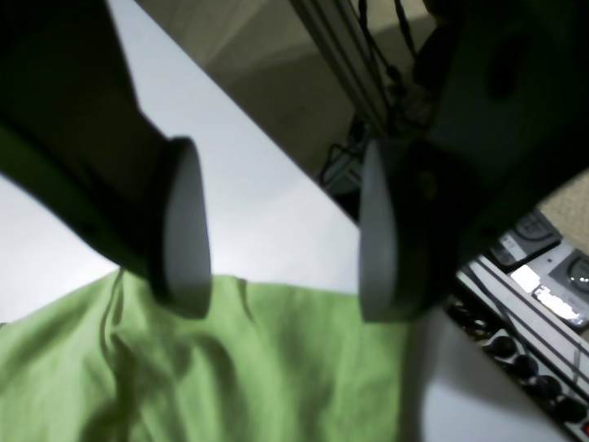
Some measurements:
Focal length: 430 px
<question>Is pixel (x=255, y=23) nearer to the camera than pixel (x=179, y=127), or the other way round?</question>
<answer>pixel (x=179, y=127)</answer>
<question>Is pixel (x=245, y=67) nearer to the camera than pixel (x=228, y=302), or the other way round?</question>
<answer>pixel (x=228, y=302)</answer>
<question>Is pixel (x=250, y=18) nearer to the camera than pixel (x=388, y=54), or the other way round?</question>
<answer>pixel (x=388, y=54)</answer>
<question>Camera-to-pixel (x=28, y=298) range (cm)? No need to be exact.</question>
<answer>22</answer>
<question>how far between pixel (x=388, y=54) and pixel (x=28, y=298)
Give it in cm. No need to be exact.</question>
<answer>105</answer>
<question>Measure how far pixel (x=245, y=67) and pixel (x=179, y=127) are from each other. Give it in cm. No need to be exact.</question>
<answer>120</answer>
